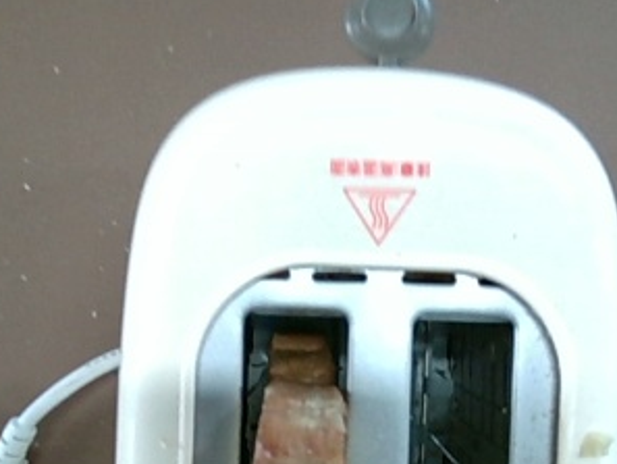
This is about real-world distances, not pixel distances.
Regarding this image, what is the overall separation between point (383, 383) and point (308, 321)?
0.025 meters

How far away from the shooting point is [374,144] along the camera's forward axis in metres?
0.195

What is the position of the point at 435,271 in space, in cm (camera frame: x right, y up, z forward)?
(3.1, -1.0, 19.7)

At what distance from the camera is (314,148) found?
0.639 ft

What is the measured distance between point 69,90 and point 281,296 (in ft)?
0.669

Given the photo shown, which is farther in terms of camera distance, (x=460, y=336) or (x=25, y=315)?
(x=25, y=315)

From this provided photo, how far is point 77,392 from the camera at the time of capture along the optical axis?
0.351 meters

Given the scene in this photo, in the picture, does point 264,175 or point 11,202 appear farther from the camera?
point 11,202

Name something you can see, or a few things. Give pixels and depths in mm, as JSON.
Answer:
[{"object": "white two-slot toaster", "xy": [190, 221], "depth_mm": 194}]

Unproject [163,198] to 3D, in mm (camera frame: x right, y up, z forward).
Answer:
(-35, 7, 196)

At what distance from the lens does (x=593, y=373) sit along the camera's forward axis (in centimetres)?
19.4

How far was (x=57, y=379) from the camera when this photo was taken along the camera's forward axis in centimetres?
35.1

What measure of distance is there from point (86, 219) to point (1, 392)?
0.084 meters

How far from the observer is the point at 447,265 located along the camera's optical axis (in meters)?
0.195

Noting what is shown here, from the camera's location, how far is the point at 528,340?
7.74 inches

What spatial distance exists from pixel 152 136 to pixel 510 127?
0.652ft

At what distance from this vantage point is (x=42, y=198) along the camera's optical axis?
357mm

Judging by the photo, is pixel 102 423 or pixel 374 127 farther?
pixel 102 423
